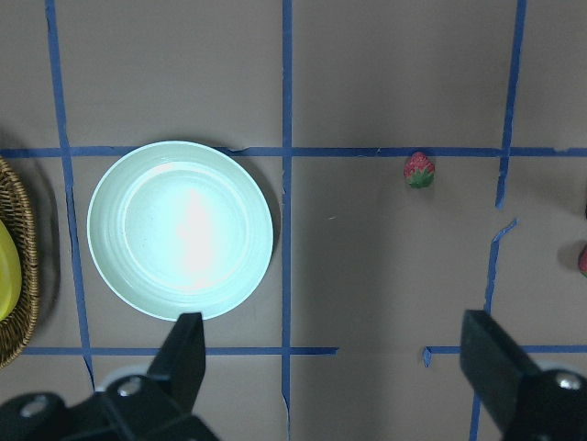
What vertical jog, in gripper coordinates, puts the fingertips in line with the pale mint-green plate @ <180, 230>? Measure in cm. 3.8 down
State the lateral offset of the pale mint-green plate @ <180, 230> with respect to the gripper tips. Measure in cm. 15.0 left
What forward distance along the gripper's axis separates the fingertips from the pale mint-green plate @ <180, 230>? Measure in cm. 30.5
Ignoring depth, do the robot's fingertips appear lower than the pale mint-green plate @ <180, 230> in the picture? yes
